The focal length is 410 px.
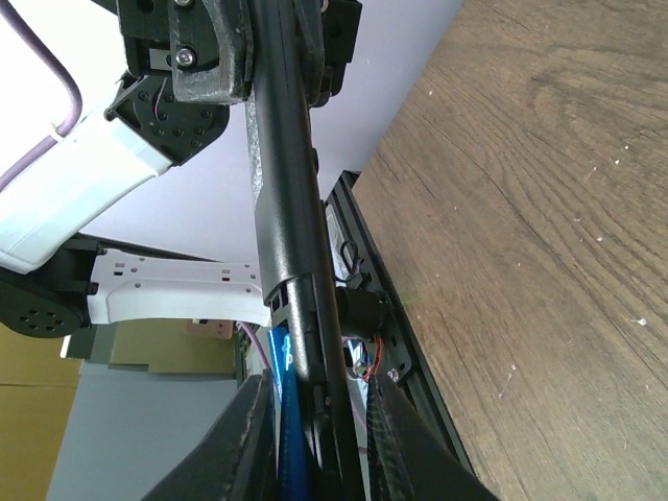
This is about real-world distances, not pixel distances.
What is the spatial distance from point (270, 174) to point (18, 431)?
350.8 centimetres

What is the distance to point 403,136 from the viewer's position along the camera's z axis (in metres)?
0.596

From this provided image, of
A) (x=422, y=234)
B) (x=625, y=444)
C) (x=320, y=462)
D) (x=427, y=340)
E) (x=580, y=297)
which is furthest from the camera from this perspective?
(x=422, y=234)

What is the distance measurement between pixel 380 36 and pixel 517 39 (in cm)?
23.9

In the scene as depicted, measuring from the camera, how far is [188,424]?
123.03 inches

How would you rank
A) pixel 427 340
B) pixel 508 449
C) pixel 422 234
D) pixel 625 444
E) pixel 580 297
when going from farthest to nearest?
pixel 422 234 > pixel 427 340 > pixel 508 449 > pixel 580 297 > pixel 625 444

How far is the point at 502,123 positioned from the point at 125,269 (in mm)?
418

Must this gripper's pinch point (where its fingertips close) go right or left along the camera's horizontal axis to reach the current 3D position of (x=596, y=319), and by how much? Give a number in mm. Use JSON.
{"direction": "right", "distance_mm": 198}

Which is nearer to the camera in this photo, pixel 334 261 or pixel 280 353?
pixel 280 353

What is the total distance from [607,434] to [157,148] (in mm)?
371

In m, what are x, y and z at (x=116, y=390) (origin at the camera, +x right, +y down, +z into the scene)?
(-1.665, 1.085, 3.118)

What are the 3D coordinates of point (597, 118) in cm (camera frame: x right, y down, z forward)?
(22.2, -11.0, 33.7)

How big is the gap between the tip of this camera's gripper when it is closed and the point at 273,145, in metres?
0.062

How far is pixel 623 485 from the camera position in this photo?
0.877ft

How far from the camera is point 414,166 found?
0.555m

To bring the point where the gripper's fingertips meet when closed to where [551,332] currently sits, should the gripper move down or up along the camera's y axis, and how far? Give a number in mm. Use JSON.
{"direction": "down", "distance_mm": 33}

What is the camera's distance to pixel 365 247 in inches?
24.25

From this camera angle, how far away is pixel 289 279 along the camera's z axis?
0.291 feet

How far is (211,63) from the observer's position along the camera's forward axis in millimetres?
163

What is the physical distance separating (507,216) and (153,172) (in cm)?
32.0

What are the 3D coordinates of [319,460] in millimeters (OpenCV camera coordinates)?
(-2, 42, 80)

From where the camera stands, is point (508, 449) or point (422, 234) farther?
point (422, 234)

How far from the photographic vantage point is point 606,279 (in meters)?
0.303

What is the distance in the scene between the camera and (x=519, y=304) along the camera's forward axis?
366 mm

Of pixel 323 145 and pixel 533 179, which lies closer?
pixel 533 179

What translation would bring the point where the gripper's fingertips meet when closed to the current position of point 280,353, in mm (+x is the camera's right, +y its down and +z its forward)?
(-14, -10, 3)

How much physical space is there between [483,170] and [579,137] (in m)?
0.105
